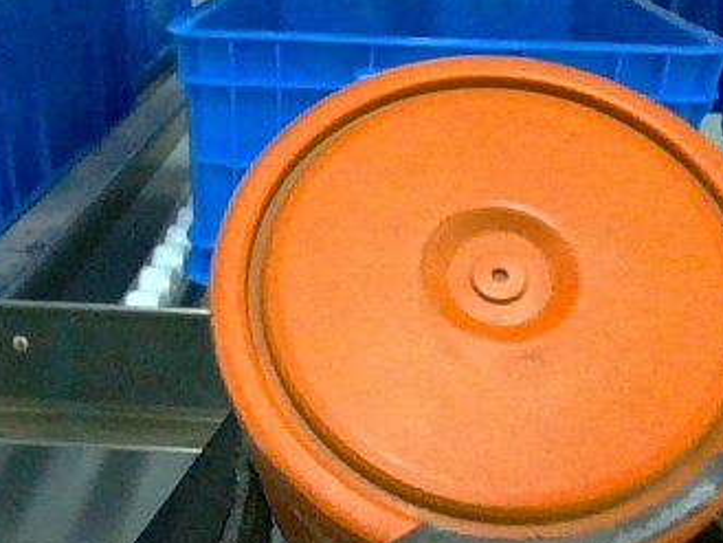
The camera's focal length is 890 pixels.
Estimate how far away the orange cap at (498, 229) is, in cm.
6.8
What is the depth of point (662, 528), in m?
0.061
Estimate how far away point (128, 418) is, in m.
0.540
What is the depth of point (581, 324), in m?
0.066
